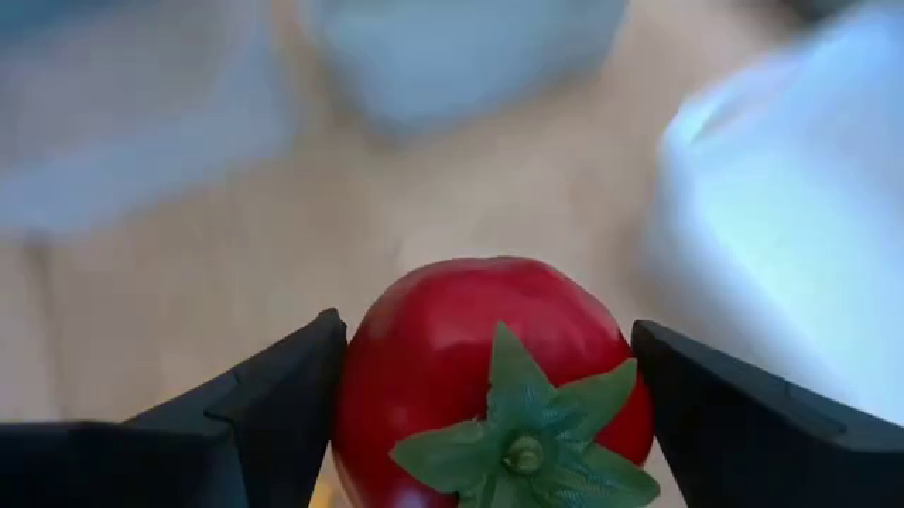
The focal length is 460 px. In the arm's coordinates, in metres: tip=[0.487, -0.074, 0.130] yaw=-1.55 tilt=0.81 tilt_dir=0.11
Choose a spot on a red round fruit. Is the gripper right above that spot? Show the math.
Red round fruit: pixel (415, 385)
Where the gripper would land: (499, 335)
Error right in the picture ~ -0.014 m
Error up in the picture ~ -0.017 m
Picture right, in the arm's axes = (cos(yaw), sin(yaw)) = (cos(-1.55), sin(-1.55)) = (0.021, -1.000)
Picture up, in the arm's axes = (-sin(yaw), cos(yaw)) = (1.000, 0.021)
Move = error right * picture right + error up * picture up = -0.014 * (0.021, -1.000) + (-0.017) * (1.000, 0.021) = (-0.017, 0.014) m
Target = tip + move = (0.487, -0.074) + (-0.017, 0.014) = (0.470, -0.060) m
Distance to move = sqrt((-0.017)**2 + 0.014**2) = 0.022 m
Lined up (within 0.02 m)? 0.022 >= 0.02, so no
